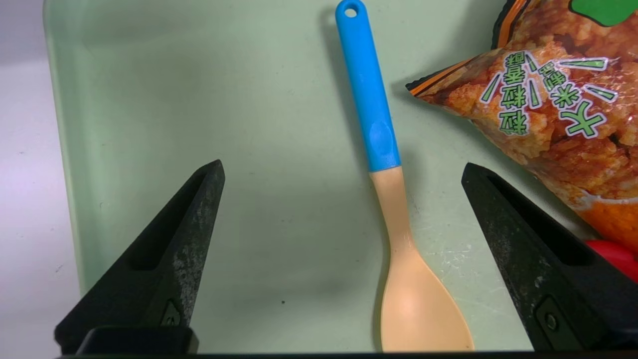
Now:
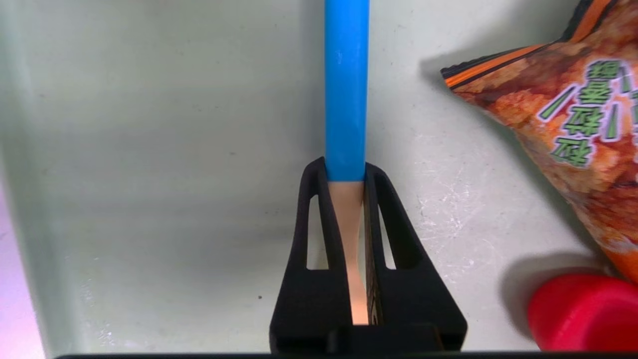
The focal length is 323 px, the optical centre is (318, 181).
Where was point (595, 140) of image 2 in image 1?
[526, 109]
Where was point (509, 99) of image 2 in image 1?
[457, 92]
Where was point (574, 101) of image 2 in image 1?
[502, 84]
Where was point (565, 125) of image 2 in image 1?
[502, 103]
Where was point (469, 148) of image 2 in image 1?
[444, 145]
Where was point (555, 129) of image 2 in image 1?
[496, 107]
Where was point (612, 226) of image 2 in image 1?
[569, 182]
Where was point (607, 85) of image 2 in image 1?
[520, 68]
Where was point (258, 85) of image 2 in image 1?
[268, 117]
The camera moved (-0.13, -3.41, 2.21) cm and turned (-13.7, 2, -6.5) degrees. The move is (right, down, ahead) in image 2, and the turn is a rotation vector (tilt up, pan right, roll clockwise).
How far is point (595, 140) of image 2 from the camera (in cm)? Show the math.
Match in image 1: (526, 109)
Lens distortion: small
With the camera's turn undone = (526, 109) rotated by (13.7, -2, 6.5) degrees = (537, 50)
Shift in y = 50 - 140 = -90 px
Pixels from centre = 50 - 181 = -131 px
Depth = (focal length · move down - pixels from centre · move ahead) / shift = (323 · (-3.41) - (-131) · 2.21) / (-90) = (-1101.43 - (-289.51)) / (-90) = -811.92 / (-90) = 9.0 cm
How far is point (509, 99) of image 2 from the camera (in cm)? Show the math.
Match in image 1: (457, 92)
Lens distortion: small
With the camera's turn undone = (457, 92) rotated by (13.7, -2, 6.5) degrees = (471, 22)
Shift in y = 22 - 99 = -77 px
Pixels from centre = 22 - 181 = -159 px
Depth = (focal length · move down - pixels from centre · move ahead) / shift = (323 · (-3.41) - (-159) · 2.21) / (-77) = (-1101.43 - (-351.39)) / (-77) = -750.04 / (-77) = 9.7 cm
